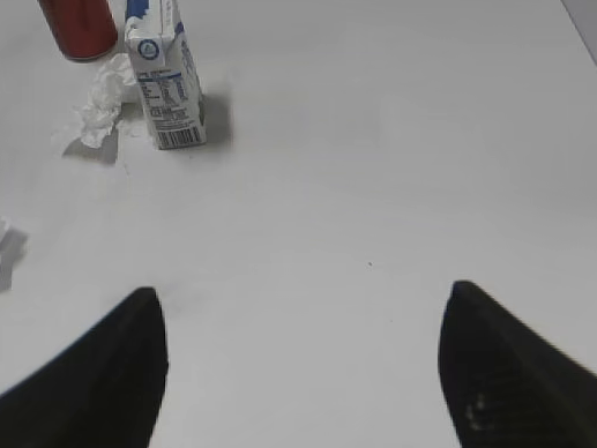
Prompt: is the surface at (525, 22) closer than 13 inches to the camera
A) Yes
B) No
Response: B

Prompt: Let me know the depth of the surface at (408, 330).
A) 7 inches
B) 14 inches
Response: B

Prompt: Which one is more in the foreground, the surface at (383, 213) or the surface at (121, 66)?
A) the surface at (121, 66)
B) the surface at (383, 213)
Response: B

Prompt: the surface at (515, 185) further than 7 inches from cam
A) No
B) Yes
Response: B

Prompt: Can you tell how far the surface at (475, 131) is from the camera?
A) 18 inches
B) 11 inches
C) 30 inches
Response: A

